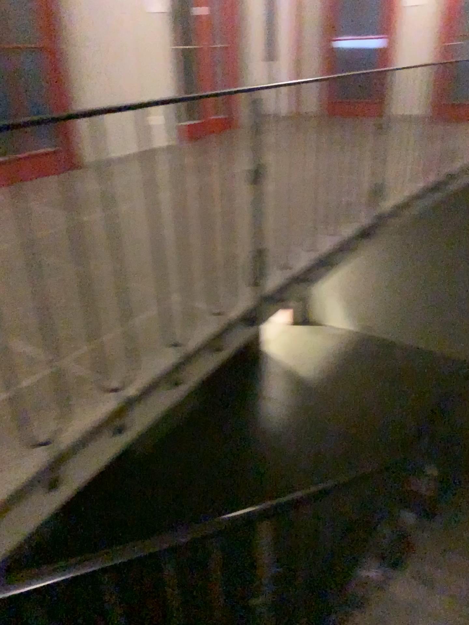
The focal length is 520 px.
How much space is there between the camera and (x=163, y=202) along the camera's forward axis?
398 cm

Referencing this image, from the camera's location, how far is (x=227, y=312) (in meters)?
2.33

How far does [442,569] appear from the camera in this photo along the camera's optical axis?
10.5ft

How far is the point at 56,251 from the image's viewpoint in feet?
10.2

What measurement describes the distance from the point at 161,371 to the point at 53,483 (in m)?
0.51

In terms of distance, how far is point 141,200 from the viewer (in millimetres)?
4074

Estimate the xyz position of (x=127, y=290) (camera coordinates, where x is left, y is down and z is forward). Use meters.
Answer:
(0.52, -0.07, 2.53)

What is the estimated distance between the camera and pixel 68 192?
4.47 m

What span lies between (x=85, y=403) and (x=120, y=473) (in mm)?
276

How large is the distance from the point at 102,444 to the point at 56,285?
1255mm

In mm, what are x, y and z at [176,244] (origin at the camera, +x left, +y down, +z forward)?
(346, -370, 3111)

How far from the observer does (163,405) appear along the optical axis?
67.1 inches

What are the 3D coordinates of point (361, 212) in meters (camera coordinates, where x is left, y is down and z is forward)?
(-0.91, -0.66, 3.68)

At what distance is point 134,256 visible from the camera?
9.68 feet

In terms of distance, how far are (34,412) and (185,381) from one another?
0.50 m

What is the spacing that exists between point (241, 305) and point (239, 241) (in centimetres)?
84

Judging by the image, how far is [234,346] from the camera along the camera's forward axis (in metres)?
2.03
